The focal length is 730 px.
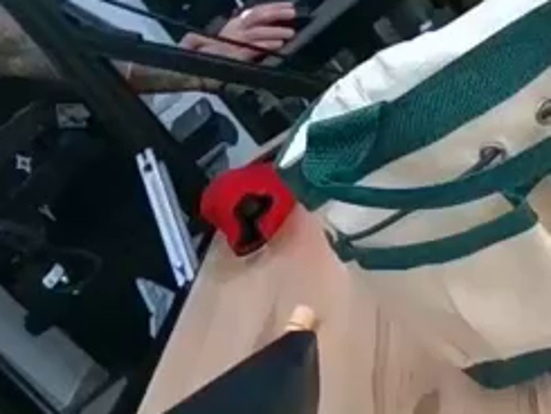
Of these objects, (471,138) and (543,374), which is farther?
(543,374)

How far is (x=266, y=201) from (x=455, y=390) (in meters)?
0.33

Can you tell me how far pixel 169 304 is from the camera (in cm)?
72.4

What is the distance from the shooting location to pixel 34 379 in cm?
308.5

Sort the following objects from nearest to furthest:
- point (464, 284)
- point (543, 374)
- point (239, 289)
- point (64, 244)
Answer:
1. point (464, 284)
2. point (543, 374)
3. point (239, 289)
4. point (64, 244)

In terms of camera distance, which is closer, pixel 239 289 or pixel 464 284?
pixel 464 284

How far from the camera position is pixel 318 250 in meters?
0.59

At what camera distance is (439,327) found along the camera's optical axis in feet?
0.99

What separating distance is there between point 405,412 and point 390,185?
149mm

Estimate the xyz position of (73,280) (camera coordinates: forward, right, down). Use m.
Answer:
(0.938, -0.236, 0.089)

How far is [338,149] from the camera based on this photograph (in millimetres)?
265

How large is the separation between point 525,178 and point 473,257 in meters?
0.04

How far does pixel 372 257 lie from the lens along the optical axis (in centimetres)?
28.7

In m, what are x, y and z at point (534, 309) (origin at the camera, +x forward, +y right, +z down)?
(0.277, 0.103, 0.041)

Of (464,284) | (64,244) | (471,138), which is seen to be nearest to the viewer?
(471,138)

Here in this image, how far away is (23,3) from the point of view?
74.5 centimetres

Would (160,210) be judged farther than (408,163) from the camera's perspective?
Yes

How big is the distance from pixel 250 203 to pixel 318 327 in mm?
181

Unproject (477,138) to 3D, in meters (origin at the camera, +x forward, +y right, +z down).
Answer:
(0.246, 0.070, -0.024)

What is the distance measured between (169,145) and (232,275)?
202mm

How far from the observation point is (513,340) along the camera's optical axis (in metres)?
0.29

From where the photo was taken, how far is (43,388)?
3.10 metres

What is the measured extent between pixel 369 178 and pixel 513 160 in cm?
5.3
